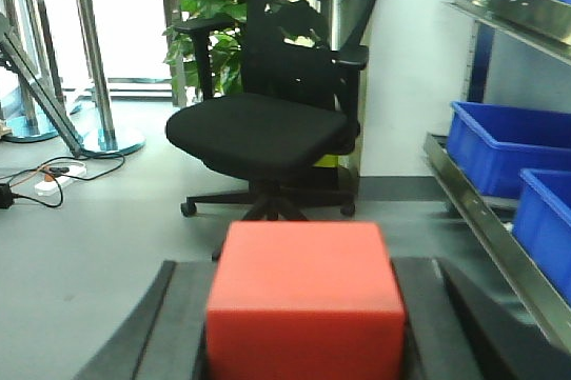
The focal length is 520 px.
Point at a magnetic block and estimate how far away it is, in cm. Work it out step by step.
Location: (306, 316)
Endpoints: (207, 322), (404, 322)
Apparent span = 404 - 207 = 197 px
Real span ~ 3.0 cm
Distance = focal length * real span / apparent span = 520 * 3.0 / 197 = 7.9 cm
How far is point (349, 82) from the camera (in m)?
1.491
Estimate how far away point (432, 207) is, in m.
2.016
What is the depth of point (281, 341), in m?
0.081
